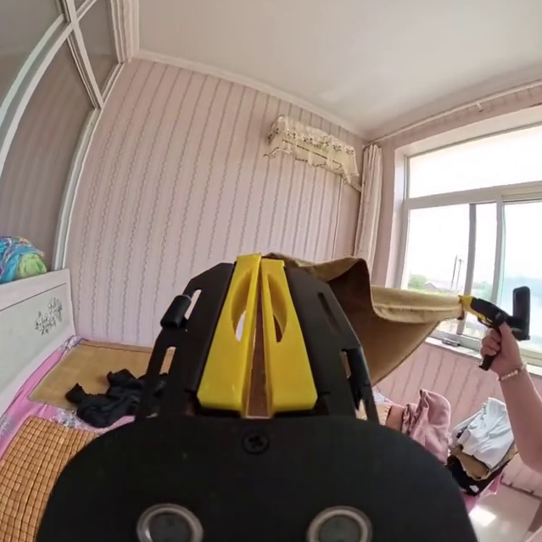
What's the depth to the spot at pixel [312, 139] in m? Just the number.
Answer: 2.24
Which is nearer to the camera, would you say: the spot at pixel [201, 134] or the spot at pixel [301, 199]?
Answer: spot at pixel [201, 134]
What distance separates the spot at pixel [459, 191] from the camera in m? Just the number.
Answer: 2.00
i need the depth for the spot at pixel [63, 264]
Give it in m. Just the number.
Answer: 1.46
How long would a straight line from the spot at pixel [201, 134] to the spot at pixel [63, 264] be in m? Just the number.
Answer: 1.62
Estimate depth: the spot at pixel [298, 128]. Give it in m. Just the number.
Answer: 2.16
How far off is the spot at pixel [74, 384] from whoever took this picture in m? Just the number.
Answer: 1.02
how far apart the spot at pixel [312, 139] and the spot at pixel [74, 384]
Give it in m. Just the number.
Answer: 2.86
